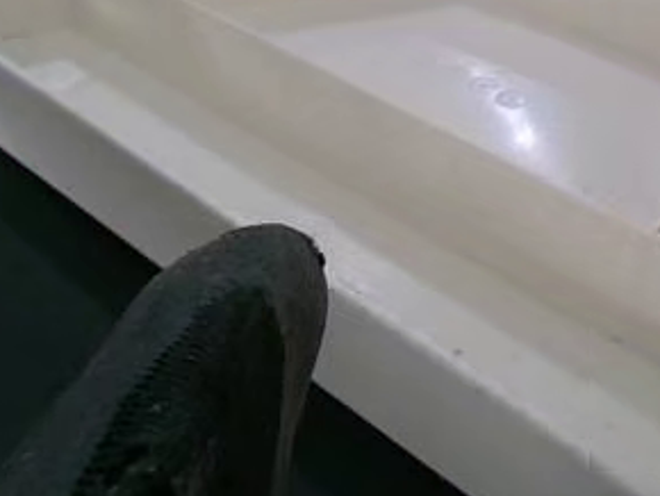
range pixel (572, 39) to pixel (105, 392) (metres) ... 0.196
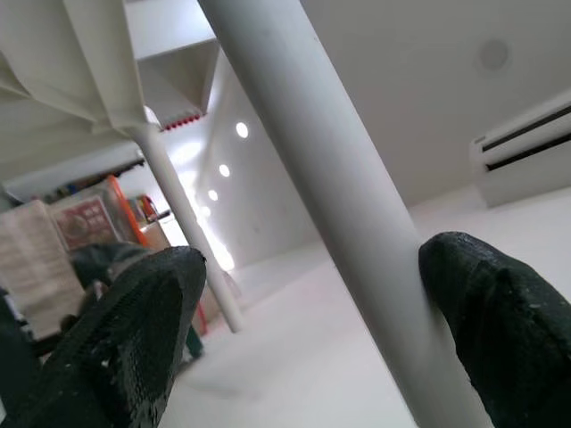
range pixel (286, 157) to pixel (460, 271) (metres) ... 0.049
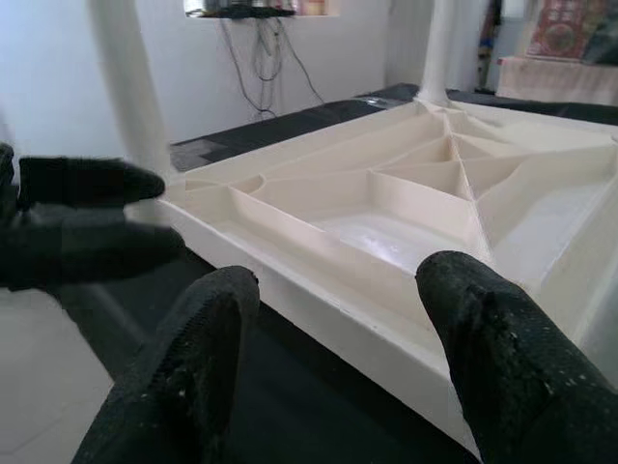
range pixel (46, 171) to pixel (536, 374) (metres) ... 0.235
